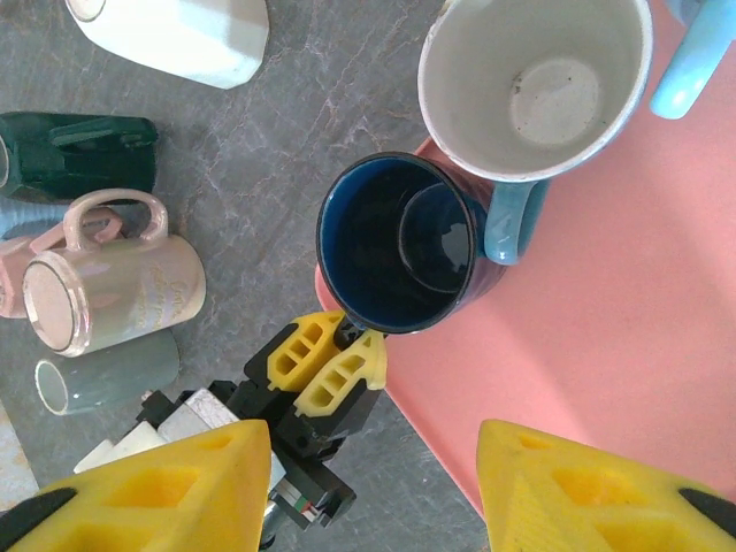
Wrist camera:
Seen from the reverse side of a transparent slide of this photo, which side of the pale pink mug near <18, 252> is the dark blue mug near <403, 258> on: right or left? left
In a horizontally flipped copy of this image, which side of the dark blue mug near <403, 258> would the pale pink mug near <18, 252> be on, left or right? right
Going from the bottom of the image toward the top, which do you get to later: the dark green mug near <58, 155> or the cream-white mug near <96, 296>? the dark green mug
